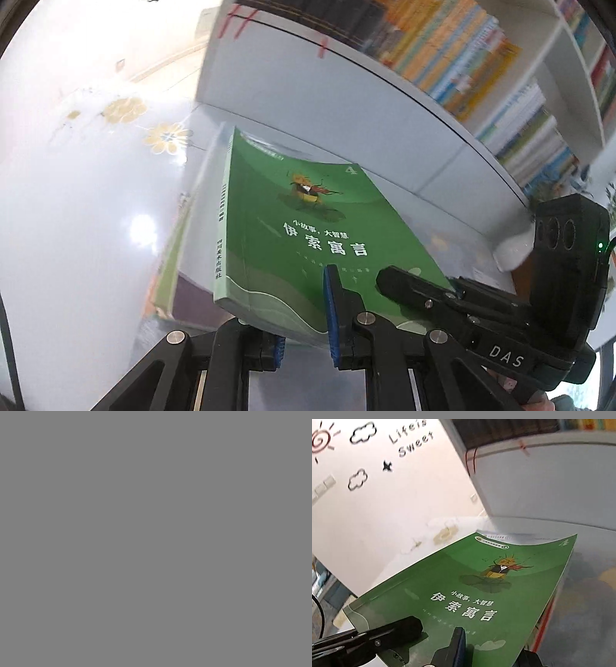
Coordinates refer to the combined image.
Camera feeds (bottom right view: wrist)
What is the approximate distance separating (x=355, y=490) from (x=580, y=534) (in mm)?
1333

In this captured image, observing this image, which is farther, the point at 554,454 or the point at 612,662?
the point at 554,454

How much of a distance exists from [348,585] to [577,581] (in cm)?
136.1

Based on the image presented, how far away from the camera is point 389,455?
4.098 ft

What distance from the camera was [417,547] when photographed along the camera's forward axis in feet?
1.715

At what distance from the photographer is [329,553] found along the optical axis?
1.032 metres

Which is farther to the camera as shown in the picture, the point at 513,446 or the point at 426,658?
the point at 513,446

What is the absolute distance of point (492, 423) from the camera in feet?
1.034

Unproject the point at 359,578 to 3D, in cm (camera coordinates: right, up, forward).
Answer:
(-75.8, -20.8, 118.2)

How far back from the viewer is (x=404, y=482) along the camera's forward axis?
53.86 inches

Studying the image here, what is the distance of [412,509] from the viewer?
56.56 inches

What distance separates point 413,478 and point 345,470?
21.66 inches

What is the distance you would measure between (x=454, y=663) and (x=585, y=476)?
32.7cm

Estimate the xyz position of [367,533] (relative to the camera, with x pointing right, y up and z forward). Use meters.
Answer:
(-0.683, 0.098, 1.214)

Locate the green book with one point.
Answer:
(482, 602)

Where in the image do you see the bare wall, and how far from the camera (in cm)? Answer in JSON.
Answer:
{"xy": [367, 500], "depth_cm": 119.2}

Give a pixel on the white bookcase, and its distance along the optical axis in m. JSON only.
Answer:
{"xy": [587, 487], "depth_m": 0.266}

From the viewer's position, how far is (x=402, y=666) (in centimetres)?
10.9

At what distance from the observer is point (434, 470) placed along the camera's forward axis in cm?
153.8

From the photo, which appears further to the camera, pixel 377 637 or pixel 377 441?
pixel 377 441
